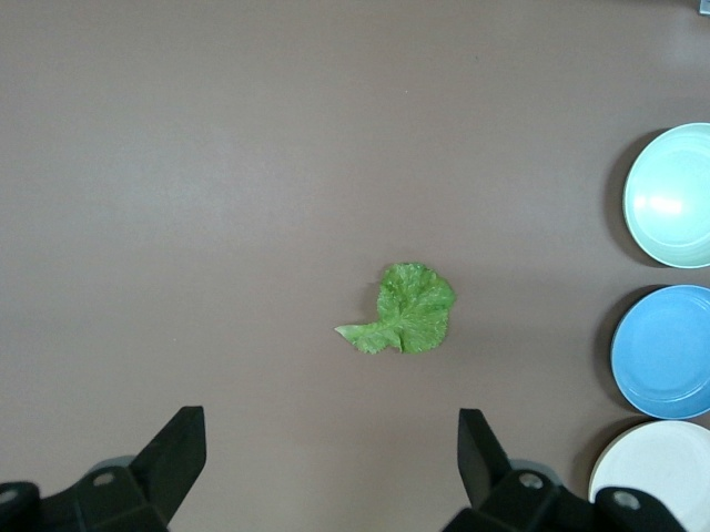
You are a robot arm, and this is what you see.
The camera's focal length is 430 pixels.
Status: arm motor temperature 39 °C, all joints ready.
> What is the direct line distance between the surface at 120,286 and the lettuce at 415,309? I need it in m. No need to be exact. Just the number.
0.41
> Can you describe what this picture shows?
A green lettuce-like leaf lies on a plain grey-brown surface, with three round dishes in pale aqua, blue and white along the right side and black gripper fingers at the bottom.
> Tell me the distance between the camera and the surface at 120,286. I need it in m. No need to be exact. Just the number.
0.60
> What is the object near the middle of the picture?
It is a green leaf that looks like lettuce.
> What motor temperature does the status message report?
The reported arm motor temperature is 39 °C.
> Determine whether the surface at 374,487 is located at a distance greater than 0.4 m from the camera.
yes
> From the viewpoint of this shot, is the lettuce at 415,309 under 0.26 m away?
no
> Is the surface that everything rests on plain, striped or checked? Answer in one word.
Plain
